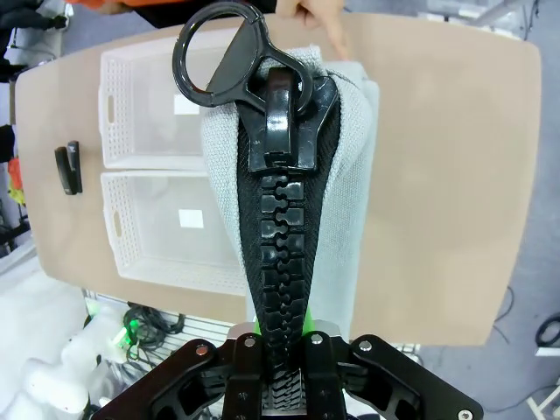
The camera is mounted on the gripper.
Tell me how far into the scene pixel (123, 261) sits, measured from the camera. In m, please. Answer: 0.585 metres
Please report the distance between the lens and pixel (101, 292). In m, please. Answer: 0.717 metres
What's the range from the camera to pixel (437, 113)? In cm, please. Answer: 44.0 centimetres
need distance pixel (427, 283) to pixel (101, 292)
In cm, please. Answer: 76.1 centimetres
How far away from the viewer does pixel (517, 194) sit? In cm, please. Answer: 44.3 centimetres
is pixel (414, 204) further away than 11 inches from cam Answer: yes
